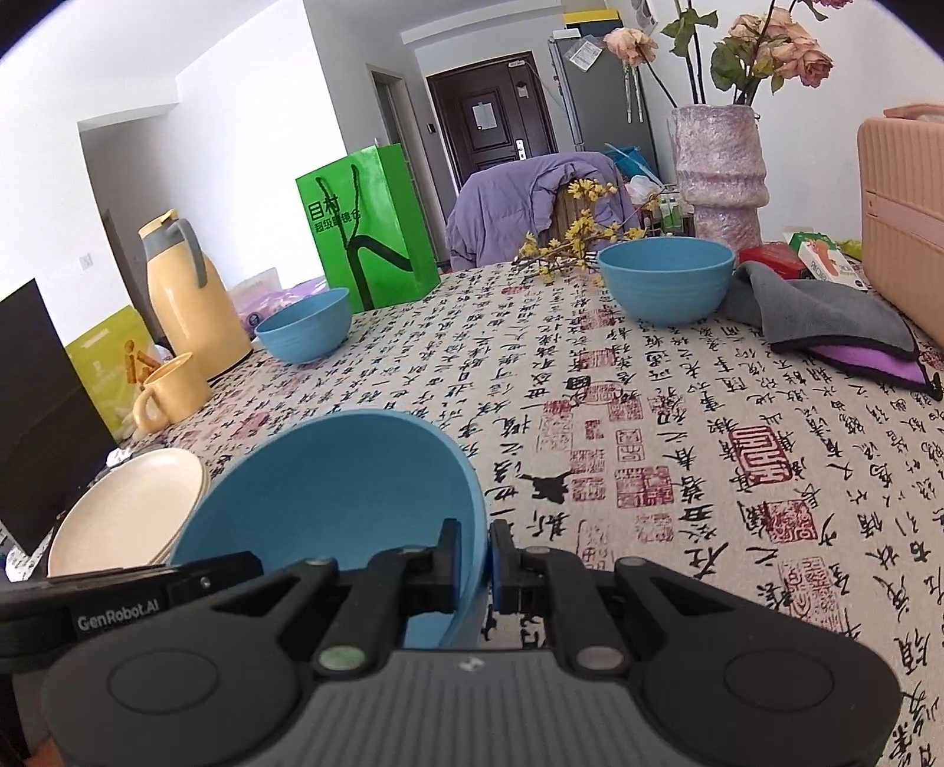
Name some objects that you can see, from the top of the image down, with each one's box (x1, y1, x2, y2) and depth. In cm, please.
textured pink vase: [673, 105, 769, 254], 43.5 cm
green paper bag: [296, 145, 440, 312], 63.3 cm
purple jacket: [447, 152, 635, 271], 120.0 cm
yellow flower branch: [513, 179, 645, 284], 62.4 cm
yellow thermos jug: [139, 209, 251, 379], 62.4 cm
gray cloth: [719, 262, 916, 359], 29.0 cm
green paper bag: [65, 306, 160, 442], 57.6 cm
yellow mug: [133, 353, 212, 434], 54.2 cm
white plate: [48, 448, 208, 577], 35.2 cm

